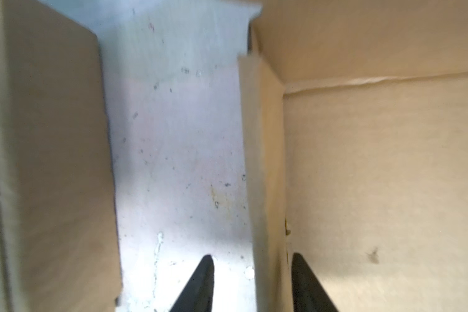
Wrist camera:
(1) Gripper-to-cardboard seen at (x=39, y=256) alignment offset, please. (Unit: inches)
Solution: left by 3.7, up by 0.1
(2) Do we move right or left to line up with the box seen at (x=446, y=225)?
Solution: right
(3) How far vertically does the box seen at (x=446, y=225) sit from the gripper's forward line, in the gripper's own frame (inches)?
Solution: up by 0.3
